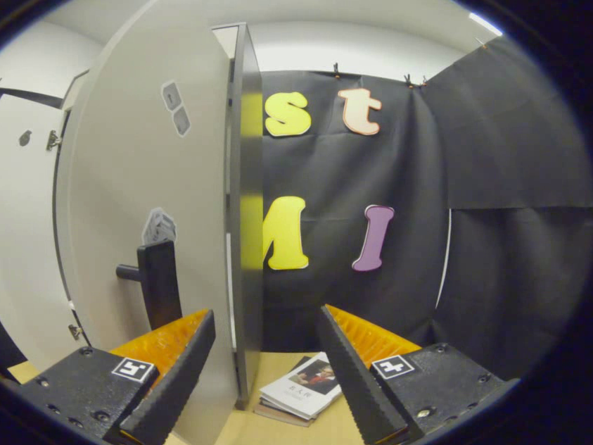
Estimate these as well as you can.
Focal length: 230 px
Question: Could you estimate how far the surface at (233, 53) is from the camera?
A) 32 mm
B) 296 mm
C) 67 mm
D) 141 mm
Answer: B) 296 mm

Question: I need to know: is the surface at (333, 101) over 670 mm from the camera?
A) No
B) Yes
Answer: B) Yes

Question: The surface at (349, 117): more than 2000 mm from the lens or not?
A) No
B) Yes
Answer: A) No

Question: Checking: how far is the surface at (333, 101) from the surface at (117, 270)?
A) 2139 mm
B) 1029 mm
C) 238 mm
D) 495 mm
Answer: B) 1029 mm

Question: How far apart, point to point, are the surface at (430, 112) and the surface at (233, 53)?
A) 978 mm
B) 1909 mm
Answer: A) 978 mm

